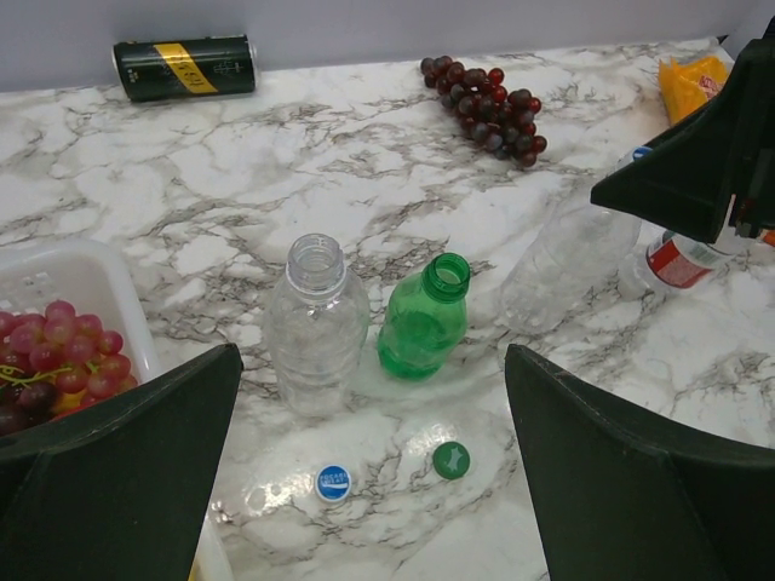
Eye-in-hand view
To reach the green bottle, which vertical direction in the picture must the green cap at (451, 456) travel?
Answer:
up
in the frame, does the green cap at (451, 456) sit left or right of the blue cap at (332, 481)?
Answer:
right
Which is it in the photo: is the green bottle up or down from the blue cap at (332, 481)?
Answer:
up
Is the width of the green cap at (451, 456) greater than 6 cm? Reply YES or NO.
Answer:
NO
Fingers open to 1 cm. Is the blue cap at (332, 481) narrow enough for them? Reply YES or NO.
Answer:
NO
